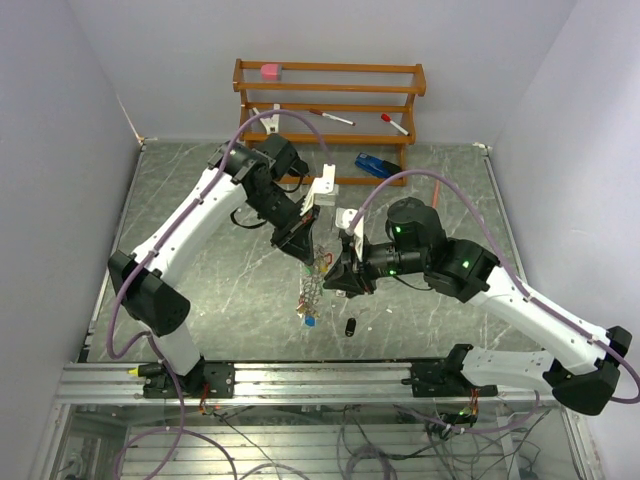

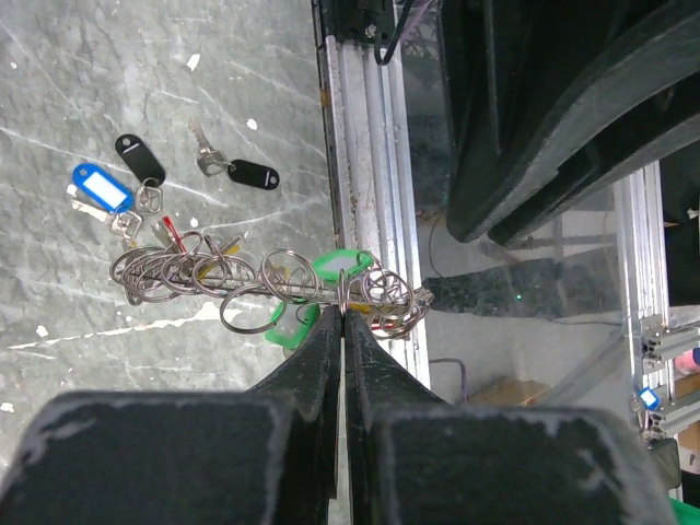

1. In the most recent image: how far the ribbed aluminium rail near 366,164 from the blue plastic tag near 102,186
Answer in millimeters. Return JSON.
{"value_mm": 248}
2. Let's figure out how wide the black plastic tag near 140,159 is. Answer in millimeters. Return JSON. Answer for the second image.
{"value_mm": 22}
